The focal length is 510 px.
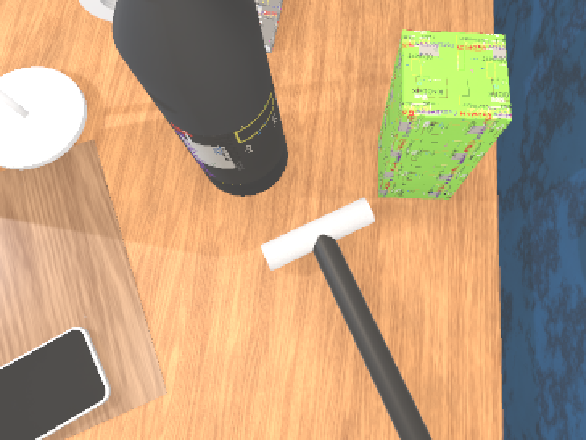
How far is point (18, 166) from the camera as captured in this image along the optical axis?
1.763ft

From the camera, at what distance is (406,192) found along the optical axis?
0.492 meters

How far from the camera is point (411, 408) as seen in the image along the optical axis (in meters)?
0.444

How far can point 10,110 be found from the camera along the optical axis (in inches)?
21.66

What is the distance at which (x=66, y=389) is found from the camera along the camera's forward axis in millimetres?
486

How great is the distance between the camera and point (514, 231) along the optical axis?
22.16 inches

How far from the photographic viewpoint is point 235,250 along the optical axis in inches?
20.18

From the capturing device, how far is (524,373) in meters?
0.514

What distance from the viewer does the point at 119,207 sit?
1.746 feet
